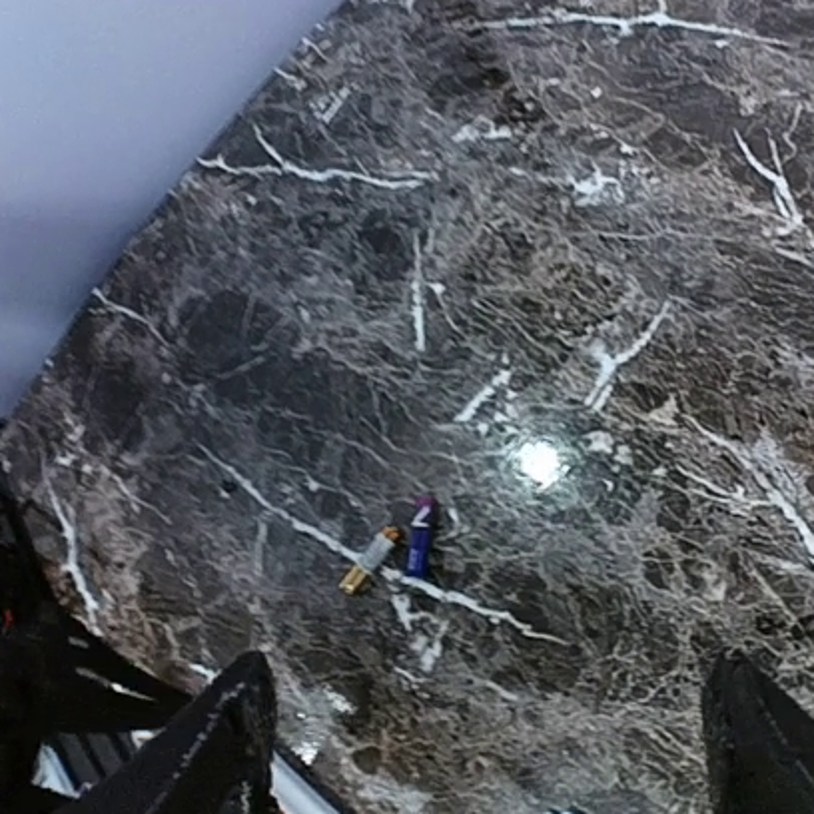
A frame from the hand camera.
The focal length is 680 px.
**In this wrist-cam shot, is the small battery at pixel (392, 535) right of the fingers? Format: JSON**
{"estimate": false}

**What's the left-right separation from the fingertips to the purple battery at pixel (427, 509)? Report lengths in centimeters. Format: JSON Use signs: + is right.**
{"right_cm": -3.1}

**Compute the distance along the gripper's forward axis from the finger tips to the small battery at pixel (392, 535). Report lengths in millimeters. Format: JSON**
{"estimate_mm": 205}

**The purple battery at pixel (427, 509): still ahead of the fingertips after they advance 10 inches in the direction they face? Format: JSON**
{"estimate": false}

